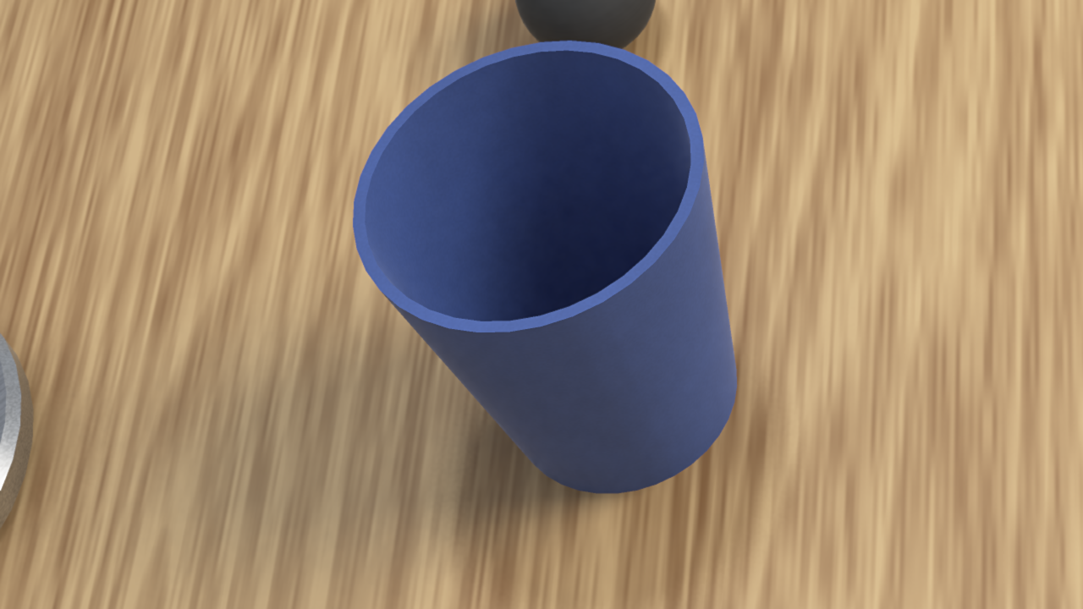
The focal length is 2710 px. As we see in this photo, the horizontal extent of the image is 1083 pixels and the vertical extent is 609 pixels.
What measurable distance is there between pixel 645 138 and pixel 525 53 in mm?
36

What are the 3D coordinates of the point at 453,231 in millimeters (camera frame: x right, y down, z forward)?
(-22, -18, 669)

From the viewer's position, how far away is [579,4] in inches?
28.98

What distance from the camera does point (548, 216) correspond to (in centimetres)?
68.5

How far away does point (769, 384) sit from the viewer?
685 millimetres

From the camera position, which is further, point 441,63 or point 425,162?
point 441,63

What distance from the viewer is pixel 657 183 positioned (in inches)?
26.19

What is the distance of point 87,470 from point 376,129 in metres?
0.128

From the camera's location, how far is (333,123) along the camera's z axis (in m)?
0.780

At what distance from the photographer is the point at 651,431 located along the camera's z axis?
0.654 meters

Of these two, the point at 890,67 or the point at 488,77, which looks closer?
the point at 488,77

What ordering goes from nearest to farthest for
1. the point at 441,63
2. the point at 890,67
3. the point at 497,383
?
1. the point at 497,383
2. the point at 890,67
3. the point at 441,63

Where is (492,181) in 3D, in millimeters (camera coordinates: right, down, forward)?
(-12, -30, 672)

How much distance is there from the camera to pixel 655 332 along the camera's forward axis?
0.621 metres

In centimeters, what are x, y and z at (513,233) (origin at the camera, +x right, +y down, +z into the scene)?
(-0.7, -1.8, 68.4)

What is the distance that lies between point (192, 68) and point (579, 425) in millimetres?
223

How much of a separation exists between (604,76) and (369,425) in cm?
12.4

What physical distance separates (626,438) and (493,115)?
0.279ft

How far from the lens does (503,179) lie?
2.208 ft

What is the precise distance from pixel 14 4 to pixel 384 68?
136mm

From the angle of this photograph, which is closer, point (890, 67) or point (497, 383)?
point (497, 383)

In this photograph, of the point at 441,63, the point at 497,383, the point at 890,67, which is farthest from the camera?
the point at 441,63

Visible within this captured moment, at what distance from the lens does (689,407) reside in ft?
2.154
